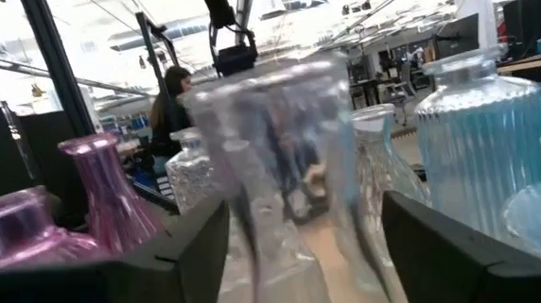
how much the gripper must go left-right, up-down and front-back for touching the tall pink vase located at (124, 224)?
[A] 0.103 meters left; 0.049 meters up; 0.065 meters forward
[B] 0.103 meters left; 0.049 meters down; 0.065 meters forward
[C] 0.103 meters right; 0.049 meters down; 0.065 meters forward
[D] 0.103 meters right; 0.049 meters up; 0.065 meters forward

[B] 0.103 meters left; 0.049 meters down; 0.065 meters forward

